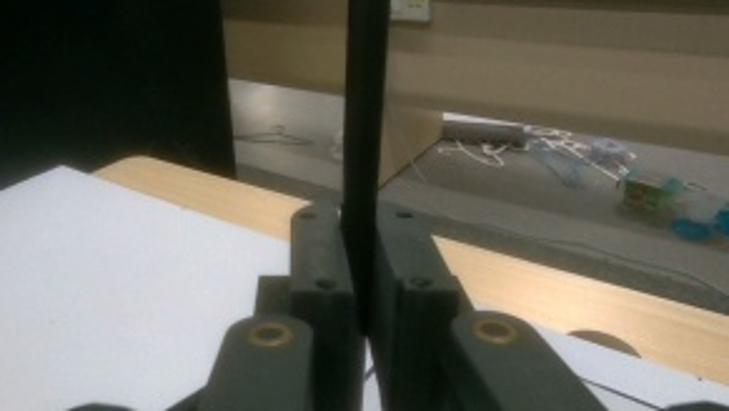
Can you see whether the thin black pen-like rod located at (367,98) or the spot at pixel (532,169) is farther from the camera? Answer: The spot at pixel (532,169).
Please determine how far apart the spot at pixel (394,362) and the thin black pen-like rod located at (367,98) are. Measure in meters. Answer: 0.040 m.
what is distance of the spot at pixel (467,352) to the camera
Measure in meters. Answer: 0.067 m.
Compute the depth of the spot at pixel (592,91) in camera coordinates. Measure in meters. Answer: 1.383 m.
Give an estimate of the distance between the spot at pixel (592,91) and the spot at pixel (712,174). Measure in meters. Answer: 0.727 m.
